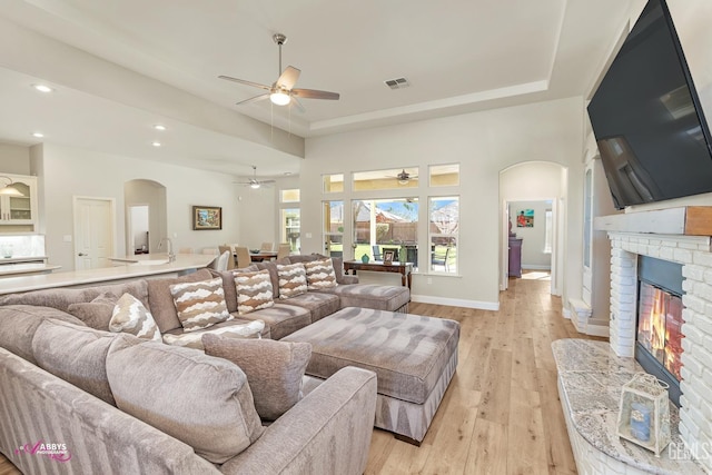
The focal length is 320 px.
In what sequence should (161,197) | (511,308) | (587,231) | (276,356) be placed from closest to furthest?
(276,356) < (587,231) < (511,308) < (161,197)

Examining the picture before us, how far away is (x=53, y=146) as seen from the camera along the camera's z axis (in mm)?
6008

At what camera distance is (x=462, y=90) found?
184 inches

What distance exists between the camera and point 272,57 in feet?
12.2

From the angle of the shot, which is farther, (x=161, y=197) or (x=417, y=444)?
(x=161, y=197)

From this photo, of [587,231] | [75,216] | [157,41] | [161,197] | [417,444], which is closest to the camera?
[417,444]

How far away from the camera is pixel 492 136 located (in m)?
5.12

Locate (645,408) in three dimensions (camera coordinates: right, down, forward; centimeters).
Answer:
(139, 82, 156)

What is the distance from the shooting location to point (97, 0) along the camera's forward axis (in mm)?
2754

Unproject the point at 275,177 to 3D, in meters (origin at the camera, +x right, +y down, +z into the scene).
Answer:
(-2.47, -1.84, 9.96)

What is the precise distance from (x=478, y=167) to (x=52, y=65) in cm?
539

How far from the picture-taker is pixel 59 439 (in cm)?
125

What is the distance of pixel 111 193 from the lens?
6930mm

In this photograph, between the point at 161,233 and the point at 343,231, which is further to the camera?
the point at 161,233

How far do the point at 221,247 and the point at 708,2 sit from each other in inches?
341

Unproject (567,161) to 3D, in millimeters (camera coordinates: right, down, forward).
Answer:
(3060, -1092, 4691)

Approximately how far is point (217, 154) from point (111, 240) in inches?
117

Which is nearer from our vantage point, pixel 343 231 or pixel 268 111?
pixel 268 111

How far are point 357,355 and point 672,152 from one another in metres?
2.07

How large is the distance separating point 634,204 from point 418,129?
3.80m

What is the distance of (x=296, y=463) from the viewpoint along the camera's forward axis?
42.1 inches

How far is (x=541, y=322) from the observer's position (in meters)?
4.58

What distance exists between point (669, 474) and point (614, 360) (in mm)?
1321
